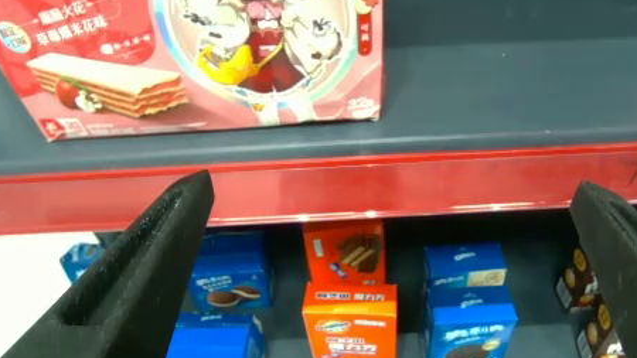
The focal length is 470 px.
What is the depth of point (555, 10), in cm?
42.5
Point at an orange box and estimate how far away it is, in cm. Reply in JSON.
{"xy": [347, 312], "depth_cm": 49.7}
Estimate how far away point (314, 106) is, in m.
0.296
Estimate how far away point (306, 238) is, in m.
0.588
